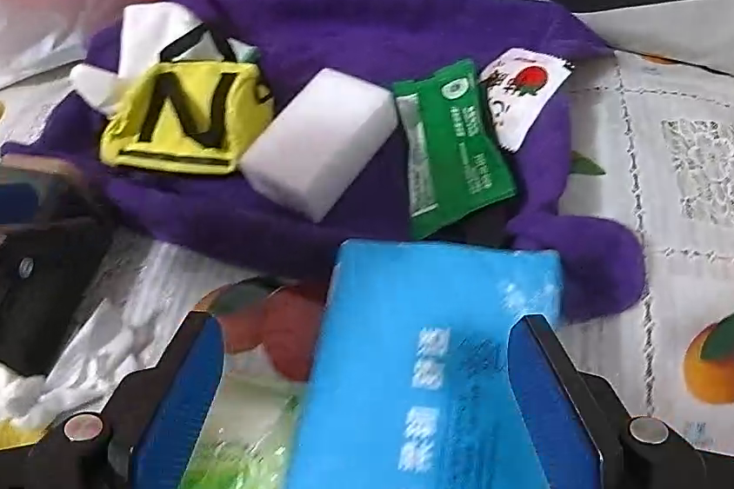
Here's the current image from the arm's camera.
I'm about to grab the white sponge at pixel [309, 156]. How wide is it? Measure in mm.
Answer: around 56 mm
Looking at this picture, how long is the white sponge at pixel [309, 156]? Measure in mm.
Answer: around 85 mm
How distant is the purple towel at pixel [386, 35] from the white sponge at pixel [309, 156]? Measure in mm.
Answer: around 145 mm
camera to the white sponge at pixel [309, 156] distance pls
Measure in mm.
Answer: around 278 mm
